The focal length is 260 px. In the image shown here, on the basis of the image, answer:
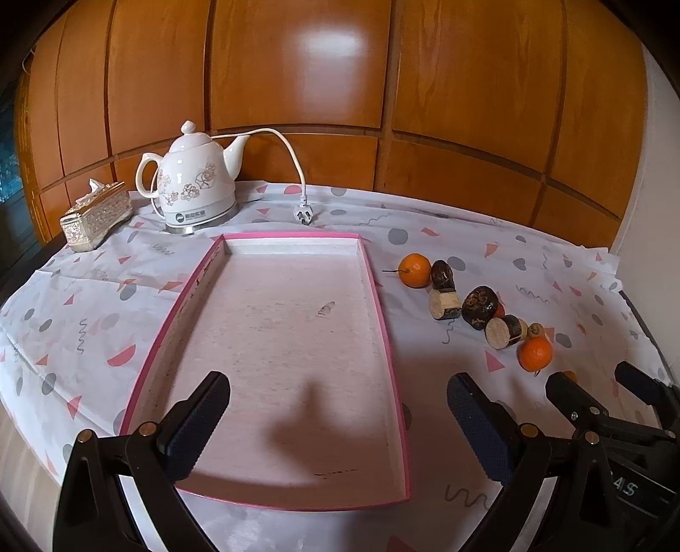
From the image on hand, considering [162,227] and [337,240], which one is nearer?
[337,240]

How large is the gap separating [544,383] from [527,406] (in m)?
0.047

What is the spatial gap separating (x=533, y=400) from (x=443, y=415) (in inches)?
4.26

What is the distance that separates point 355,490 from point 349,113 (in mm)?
543

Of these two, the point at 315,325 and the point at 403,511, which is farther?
the point at 315,325

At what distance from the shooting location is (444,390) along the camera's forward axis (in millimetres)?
196

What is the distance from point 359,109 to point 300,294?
0.378 meters

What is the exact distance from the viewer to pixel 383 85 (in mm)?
361

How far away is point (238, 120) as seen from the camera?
0.426m

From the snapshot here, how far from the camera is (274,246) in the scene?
33.3 centimetres

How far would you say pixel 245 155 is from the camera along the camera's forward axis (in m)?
0.474

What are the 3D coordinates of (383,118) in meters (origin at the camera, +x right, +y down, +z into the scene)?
(0.088, -0.341, 0.414)

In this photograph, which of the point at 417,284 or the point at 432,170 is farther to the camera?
the point at 432,170

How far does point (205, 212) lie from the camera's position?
1.279ft

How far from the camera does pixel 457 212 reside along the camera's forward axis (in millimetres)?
484

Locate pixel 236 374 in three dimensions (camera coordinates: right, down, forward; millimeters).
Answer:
(-82, 63, 194)

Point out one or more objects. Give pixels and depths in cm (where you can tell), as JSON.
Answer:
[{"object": "shallow pink-rimmed tray", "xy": [378, 297]}, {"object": "white floral kettle", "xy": [196, 191], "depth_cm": 35.8}, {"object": "gold tissue box", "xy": [96, 215]}]

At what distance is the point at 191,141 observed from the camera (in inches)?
13.12
